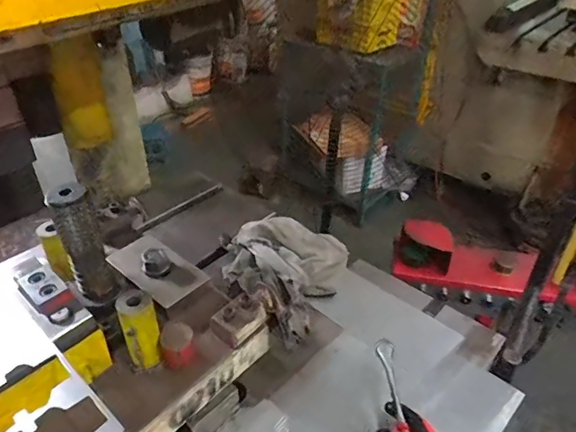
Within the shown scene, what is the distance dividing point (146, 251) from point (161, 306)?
0.291ft

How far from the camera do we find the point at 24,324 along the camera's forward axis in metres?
0.508

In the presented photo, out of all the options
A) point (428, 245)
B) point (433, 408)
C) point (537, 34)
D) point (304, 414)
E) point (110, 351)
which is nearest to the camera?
point (110, 351)

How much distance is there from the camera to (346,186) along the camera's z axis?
2.657m

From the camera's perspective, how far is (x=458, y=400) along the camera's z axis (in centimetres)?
70.3

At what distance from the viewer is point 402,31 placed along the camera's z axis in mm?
2726

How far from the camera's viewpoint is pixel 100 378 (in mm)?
548

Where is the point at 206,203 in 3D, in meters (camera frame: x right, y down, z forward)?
(-0.174, -0.027, 0.988)

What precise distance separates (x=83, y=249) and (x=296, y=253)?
17.28 inches

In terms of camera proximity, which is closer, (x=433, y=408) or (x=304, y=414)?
(x=304, y=414)

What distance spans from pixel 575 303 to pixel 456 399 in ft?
2.419

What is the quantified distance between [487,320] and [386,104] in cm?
182.7

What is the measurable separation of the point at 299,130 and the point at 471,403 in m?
2.009

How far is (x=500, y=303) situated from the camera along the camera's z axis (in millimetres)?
1269

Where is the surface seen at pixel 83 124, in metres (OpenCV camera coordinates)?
(-0.167, -0.075, 0.376)

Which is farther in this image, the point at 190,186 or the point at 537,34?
the point at 537,34

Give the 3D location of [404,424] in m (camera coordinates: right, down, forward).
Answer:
(0.141, 0.255, 0.580)

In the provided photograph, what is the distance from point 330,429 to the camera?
2.082ft

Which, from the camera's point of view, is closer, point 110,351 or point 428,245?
point 110,351

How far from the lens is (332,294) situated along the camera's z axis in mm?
842

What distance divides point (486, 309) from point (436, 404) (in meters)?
0.663

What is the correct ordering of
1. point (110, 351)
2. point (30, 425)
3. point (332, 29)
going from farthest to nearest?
1. point (332, 29)
2. point (110, 351)
3. point (30, 425)

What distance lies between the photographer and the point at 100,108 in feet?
1.248
